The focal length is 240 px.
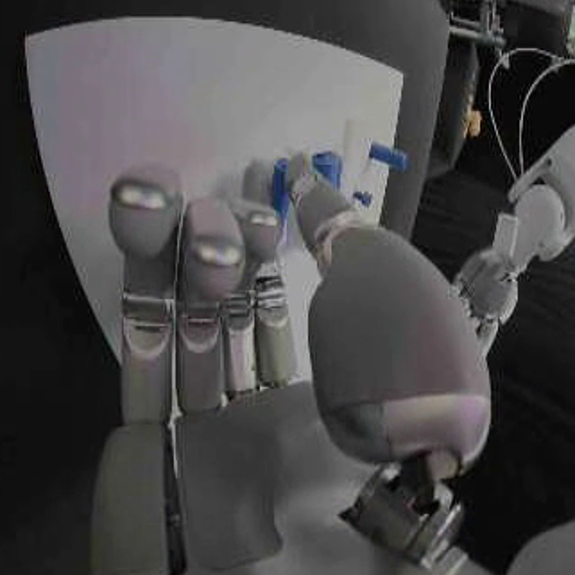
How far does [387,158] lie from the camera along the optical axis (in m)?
0.220

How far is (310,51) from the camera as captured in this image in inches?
5.08

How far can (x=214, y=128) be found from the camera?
108 millimetres

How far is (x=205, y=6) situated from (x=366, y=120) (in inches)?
7.37

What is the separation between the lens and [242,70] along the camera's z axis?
10.4 cm

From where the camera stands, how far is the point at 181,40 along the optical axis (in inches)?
2.99

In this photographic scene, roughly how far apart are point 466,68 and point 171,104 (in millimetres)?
1410

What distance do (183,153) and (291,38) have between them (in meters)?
0.089

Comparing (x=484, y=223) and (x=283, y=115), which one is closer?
(x=283, y=115)

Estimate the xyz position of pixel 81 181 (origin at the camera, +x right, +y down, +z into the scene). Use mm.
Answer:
(-85, -31, 73)

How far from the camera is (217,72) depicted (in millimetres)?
95

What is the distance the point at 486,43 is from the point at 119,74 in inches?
50.85

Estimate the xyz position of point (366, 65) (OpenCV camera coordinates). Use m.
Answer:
(0.075, -0.166, 0.178)

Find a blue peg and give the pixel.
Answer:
[282, 188]

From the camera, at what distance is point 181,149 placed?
101mm

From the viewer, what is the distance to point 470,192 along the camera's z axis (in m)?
1.813

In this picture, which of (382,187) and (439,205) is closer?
(382,187)

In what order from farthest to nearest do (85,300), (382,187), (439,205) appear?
(439,205), (382,187), (85,300)
